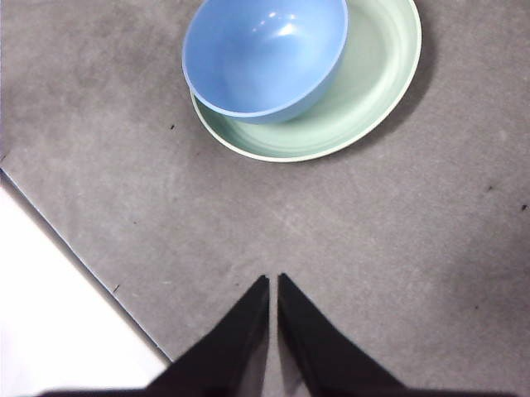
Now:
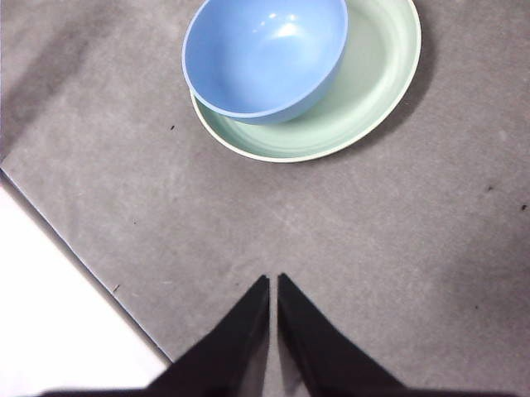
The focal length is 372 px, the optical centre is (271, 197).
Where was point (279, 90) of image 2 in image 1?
[279, 90]
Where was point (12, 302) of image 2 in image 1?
[12, 302]
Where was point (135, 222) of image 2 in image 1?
[135, 222]
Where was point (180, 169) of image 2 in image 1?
[179, 169]
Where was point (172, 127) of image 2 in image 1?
[172, 127]
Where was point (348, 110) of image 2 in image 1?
[348, 109]
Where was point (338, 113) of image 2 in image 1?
[338, 113]
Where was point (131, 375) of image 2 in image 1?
[130, 375]
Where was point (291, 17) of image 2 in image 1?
[291, 17]
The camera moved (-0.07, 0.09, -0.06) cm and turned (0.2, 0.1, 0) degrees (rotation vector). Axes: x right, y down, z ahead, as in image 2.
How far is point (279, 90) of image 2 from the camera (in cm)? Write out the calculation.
In image 1: (279, 90)
Lens distortion: small
Without the rotation = (279, 90) rotated by (-0.2, -0.1, 0) degrees = (278, 91)
Disparity in x = 278 − 279 = -1 px, too small to triangulate
Depth ≈ 33.7 cm
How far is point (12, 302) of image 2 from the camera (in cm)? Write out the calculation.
In image 1: (12, 302)
Lens distortion: small
Without the rotation = (12, 302) rotated by (-0.2, -0.1, 0) degrees = (11, 304)
Disparity in y = 304 − 302 = 2 px, too small to triangulate
Depth ≈ 36.7 cm
